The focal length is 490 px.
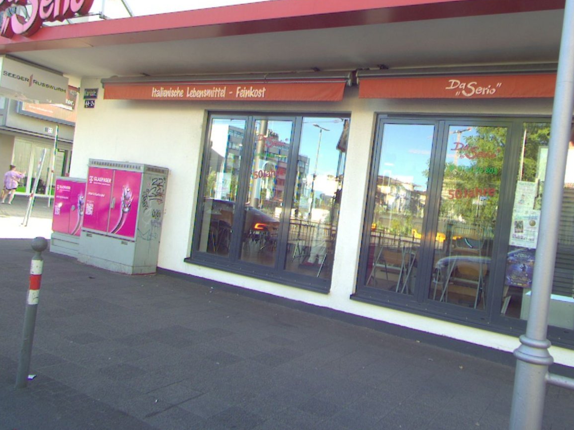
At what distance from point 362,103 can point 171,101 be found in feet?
10.6

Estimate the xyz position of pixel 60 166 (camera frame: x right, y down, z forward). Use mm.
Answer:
(-12393, -2593, 28211)

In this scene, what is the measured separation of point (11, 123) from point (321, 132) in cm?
1839

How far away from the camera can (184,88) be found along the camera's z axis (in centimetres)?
778

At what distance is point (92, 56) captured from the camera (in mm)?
8140

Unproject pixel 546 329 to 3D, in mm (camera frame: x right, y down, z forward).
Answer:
(2803, 1190, 5099)

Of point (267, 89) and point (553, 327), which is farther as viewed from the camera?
point (267, 89)

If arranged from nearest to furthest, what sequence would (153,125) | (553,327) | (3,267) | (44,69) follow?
(553,327)
(3,267)
(153,125)
(44,69)

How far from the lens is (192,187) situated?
8.09 meters

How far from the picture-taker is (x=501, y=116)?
5.50 meters

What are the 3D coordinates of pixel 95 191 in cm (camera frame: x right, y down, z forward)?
(-321, -39, 861)

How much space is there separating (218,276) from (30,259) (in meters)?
3.35

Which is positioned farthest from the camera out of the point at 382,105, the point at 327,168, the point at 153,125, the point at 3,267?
the point at 327,168

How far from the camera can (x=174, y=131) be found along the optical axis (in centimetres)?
839

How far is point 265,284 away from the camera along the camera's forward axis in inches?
283

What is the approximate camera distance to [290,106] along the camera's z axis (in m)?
7.11

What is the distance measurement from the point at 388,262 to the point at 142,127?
15.9ft

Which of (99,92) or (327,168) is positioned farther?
(327,168)

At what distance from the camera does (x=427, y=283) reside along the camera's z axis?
5.85 metres

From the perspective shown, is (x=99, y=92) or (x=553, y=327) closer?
(x=553, y=327)

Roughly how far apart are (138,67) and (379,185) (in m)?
4.51

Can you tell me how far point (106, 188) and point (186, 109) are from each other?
1861 mm

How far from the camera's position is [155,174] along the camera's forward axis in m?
8.17
